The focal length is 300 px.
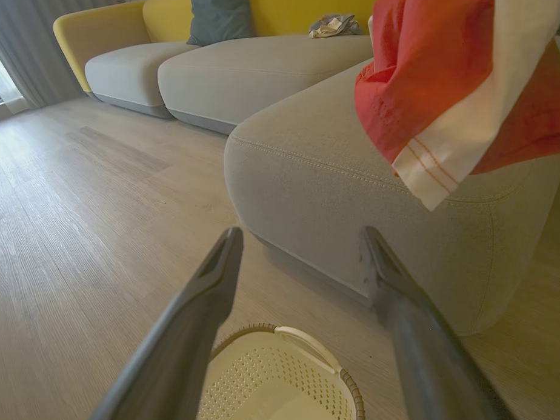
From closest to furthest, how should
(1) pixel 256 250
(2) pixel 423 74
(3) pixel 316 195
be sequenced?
(2) pixel 423 74 → (3) pixel 316 195 → (1) pixel 256 250

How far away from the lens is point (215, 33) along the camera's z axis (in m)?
1.63

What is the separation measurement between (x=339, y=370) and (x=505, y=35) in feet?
1.27

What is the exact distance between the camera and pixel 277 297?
0.68 m

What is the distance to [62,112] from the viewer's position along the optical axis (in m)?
2.50

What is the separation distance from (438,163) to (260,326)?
0.39 meters

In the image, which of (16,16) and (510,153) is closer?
(510,153)

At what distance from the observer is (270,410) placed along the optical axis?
49.1cm

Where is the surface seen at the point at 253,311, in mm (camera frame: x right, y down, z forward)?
(-57, 221, 663)

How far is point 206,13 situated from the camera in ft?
5.33

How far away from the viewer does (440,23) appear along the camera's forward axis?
12.0 cm

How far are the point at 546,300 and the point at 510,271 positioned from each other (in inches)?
13.16

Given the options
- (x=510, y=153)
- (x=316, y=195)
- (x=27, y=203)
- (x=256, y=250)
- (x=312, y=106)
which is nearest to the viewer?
(x=510, y=153)

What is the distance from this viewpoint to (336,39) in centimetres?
106.9

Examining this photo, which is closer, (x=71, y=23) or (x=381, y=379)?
(x=381, y=379)

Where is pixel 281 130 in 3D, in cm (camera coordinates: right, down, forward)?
(0.3, -14.2, 52.9)

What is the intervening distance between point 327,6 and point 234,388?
56.80 inches

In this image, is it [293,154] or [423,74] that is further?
[293,154]

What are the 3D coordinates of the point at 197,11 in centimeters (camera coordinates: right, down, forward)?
(-46.9, -112.3, 167.2)

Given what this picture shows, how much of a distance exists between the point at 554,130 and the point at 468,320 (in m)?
0.34

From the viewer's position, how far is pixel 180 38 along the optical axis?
2131mm

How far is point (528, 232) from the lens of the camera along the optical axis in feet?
1.11

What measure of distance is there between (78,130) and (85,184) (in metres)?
0.91
